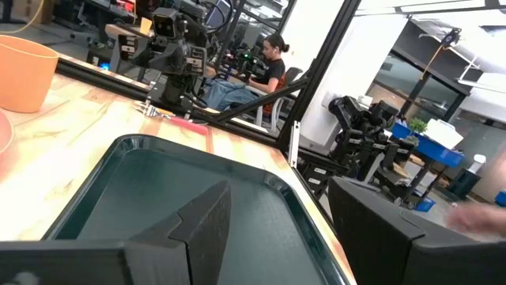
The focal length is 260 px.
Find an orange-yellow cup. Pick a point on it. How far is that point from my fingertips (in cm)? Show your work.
Where the fingertips would meet: at (279, 190), depth ≈ 11.0 cm
Orange-yellow cup: at (28, 59), depth ≈ 37.6 cm
Forward = object depth − fingertip depth = 37.6 − 11.0 = 26.6 cm
Right of the fingertips ≈ -34.6 cm
Down from the fingertips ≈ -14.6 cm
Distance = √(forward² + right² + down²) = √(26.6² + (-34.6)² + (-14.6)²) = 46.0 cm
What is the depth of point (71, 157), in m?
0.371
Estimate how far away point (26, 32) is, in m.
3.376
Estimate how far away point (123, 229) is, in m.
0.295
